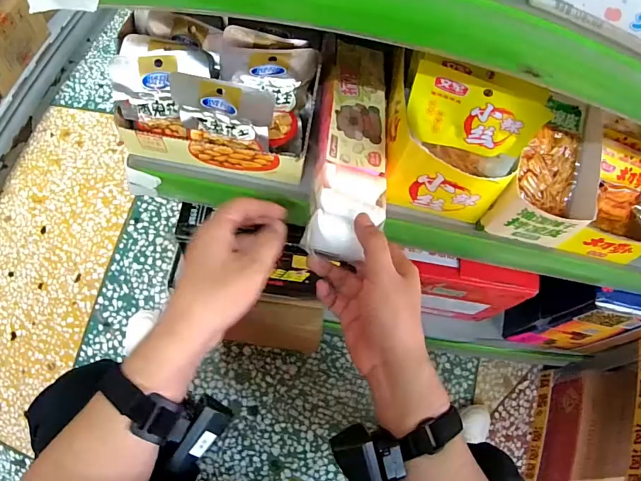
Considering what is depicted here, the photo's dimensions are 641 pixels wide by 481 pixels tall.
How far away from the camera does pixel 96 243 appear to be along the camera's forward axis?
2.819 ft

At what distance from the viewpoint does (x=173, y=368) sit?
11.20 inches

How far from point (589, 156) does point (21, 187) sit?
1.11m

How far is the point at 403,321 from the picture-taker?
32.4 cm

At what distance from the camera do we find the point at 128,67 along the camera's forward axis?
0.33m

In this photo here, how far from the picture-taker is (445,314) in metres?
0.69

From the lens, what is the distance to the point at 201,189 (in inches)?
17.32

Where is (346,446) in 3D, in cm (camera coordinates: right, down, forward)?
(2.4, 15.0, 29.4)

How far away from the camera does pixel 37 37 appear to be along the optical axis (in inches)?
31.56

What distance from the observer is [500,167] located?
36.0 cm

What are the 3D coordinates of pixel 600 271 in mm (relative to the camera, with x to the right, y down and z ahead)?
(371, 48, 485)

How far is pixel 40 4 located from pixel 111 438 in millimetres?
299

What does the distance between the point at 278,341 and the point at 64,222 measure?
547mm

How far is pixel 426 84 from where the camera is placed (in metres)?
0.31

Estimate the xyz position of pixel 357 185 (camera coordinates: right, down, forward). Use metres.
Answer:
(0.033, -0.048, 0.387)
